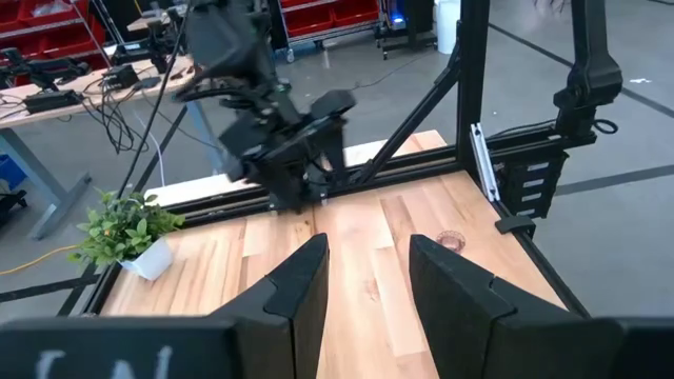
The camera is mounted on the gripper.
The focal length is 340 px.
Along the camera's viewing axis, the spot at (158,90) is 5.8 feet out.
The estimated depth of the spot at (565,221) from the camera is 5.1 feet.
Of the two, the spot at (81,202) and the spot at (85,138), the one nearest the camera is the spot at (81,202).
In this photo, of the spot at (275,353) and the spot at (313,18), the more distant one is the spot at (313,18).
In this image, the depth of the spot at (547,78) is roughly 9.0 feet.
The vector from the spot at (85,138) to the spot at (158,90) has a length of 7.1 feet.
